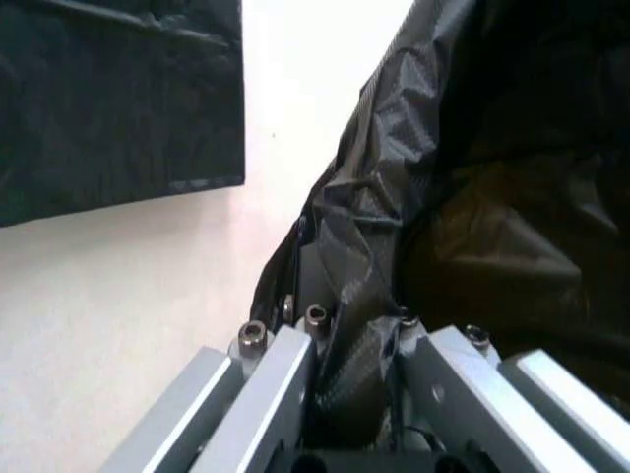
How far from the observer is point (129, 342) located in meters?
0.362

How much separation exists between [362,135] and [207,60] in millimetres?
252

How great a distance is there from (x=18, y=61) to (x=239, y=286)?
302 mm

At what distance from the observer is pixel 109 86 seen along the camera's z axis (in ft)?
0.823

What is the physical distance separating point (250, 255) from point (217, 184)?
0.131m

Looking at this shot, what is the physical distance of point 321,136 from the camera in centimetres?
49.7

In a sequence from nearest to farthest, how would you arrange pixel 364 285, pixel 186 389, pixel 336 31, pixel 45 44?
pixel 186 389, pixel 364 285, pixel 45 44, pixel 336 31

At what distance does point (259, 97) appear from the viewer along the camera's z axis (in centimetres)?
39.6

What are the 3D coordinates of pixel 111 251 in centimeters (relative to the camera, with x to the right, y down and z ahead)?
(-20.4, 1.1, 32.2)

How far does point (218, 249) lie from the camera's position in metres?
0.419

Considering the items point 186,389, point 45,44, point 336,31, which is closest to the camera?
point 186,389

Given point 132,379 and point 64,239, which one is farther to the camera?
point 132,379

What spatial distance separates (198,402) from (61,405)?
0.357 metres

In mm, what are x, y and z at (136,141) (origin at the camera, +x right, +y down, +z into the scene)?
(-153, -62, 275)

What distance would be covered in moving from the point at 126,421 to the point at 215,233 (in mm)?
200

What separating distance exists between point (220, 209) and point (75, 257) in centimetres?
15.8

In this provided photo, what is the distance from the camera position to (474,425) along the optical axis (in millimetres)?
68

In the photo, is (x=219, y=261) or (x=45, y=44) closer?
(x=45, y=44)

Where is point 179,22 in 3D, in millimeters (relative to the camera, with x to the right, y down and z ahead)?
(-118, -143, 280)

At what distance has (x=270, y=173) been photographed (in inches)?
17.40

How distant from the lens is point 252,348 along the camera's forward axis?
90mm

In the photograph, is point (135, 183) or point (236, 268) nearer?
point (135, 183)

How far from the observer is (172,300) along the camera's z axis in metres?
0.391
